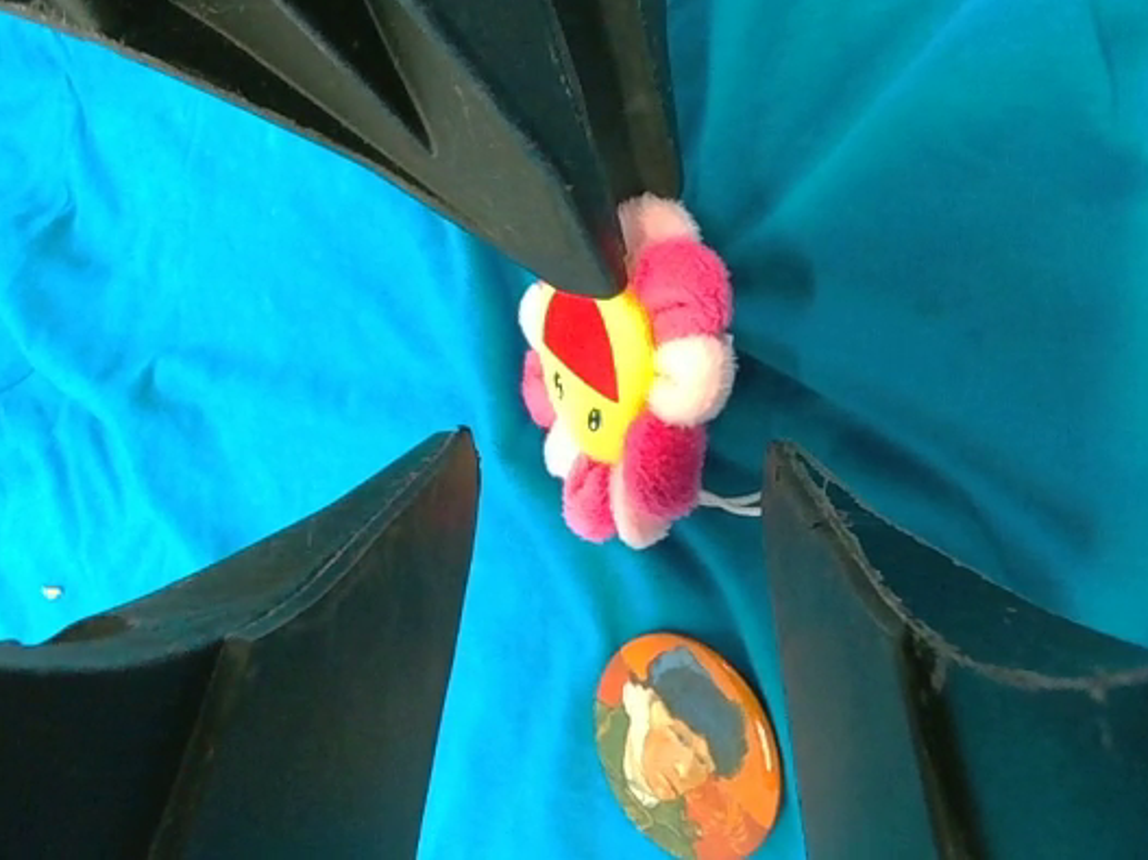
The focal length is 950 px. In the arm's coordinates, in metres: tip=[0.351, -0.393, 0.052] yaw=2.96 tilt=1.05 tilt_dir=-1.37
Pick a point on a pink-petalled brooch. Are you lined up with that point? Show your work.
Pink-petalled brooch: at (630, 364)
Going straight down, the gripper lands at: (643, 454)
Error right in the image: about 0.000 m
Error up in the image: about 0.014 m
Image right, in the arm's axes = (cos(yaw), sin(yaw)) = (cos(2.96), sin(2.96)) = (-0.984, 0.181)
Image up, in the arm's axes = (-sin(yaw), cos(yaw)) = (-0.181, -0.984)
Move = error right * image right + error up * image up = 0.000 * (-0.984, 0.181) + 0.014 * (-0.181, -0.984) = (-0.003, -0.014) m
Target = tip + move = (0.351, -0.393) + (-0.003, -0.014) = (0.348, -0.407) m
Distance to move = sqrt((-0.003)^2 + (-0.014)^2) = 0.014 m
Lined up (within 0.02 m)? 0.014 < 0.02, so yes
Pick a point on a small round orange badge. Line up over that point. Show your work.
Small round orange badge: at (689, 750)
Going straight down, the gripper lands at: (643, 454)
Error right in the image: about -0.004 m
Error up in the image: about -0.057 m
Image right, in the arm's axes = (cos(yaw), sin(yaw)) = (cos(2.96), sin(2.96)) = (-0.984, 0.181)
Image up, in the arm's axes = (-sin(yaw), cos(yaw)) = (-0.181, -0.984)
Move = error right * image right + error up * image up = -0.004 * (-0.984, 0.181) + (-0.057) * (-0.181, -0.984) = (0.014, 0.055) m
Target = tip + move = (0.351, -0.393) + (0.014, 0.055) = (0.365, -0.338) m
Distance to move = sqrt(0.014^2 + 0.055^2) = 0.057 m
Lined up before moving (within 0.02 m)? 0.057 >= 0.02, so no
